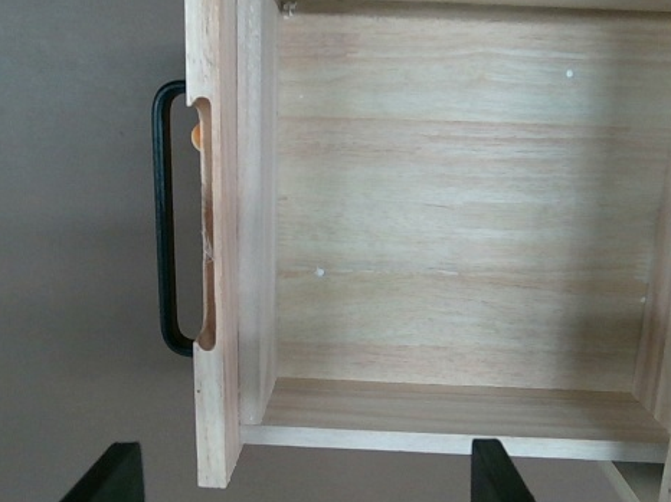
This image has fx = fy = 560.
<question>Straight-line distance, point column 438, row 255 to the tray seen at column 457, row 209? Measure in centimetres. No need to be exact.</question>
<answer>3 centimetres.</answer>
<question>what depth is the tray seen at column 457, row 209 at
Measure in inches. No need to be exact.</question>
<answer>15 inches.</answer>
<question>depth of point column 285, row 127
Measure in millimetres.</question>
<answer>368 millimetres.</answer>
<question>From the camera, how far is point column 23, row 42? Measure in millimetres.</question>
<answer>568 millimetres.</answer>
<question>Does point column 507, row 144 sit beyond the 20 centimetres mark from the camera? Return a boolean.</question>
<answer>True</answer>
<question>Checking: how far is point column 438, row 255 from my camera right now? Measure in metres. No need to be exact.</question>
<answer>0.38 metres.</answer>
